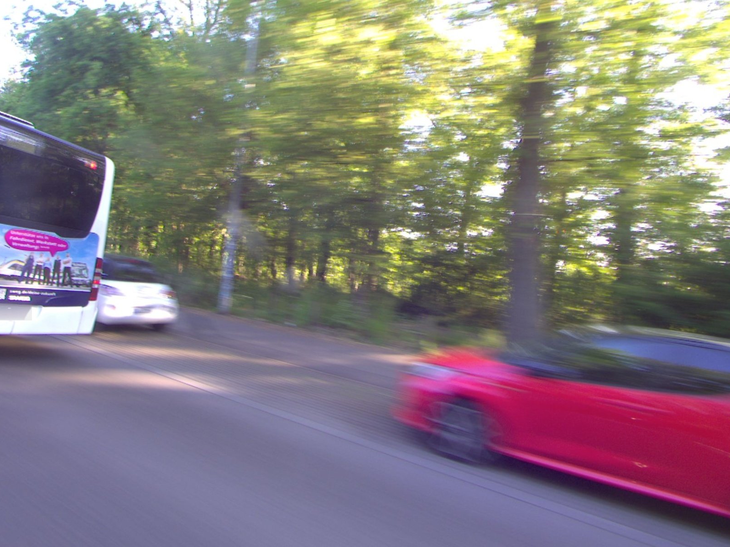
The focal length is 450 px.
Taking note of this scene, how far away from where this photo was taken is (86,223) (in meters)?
5.31

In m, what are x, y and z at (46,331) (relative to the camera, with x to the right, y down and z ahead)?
(-3.67, 0.64, 5.00)

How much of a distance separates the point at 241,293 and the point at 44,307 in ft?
35.0

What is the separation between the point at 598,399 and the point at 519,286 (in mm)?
5417

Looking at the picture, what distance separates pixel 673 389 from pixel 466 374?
66.0 inches

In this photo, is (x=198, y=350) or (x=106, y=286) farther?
(x=198, y=350)

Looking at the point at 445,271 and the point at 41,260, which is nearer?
the point at 41,260

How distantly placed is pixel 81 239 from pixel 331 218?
8.56m

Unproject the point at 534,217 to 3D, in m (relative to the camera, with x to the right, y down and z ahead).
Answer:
(3.33, -1.06, 9.08)

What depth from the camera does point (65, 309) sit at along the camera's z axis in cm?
518

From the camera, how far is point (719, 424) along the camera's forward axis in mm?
3584

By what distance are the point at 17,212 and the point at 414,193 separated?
7866 millimetres

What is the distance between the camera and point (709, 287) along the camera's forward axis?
870cm

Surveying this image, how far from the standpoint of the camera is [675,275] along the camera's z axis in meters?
9.04

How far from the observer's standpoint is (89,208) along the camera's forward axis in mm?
5325

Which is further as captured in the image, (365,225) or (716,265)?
(365,225)

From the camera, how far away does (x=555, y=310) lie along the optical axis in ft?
59.2

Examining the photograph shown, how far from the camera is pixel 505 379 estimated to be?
4.29 meters

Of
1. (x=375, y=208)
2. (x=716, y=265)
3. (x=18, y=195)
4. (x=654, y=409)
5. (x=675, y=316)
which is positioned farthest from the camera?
(x=375, y=208)

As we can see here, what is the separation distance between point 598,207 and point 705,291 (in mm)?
4018

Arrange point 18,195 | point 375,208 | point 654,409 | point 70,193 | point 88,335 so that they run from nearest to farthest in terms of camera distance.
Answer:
1. point 654,409
2. point 18,195
3. point 70,193
4. point 88,335
5. point 375,208

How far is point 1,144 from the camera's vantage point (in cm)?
447

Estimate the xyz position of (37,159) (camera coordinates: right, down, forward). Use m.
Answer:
(-3.57, -1.20, 4.77)
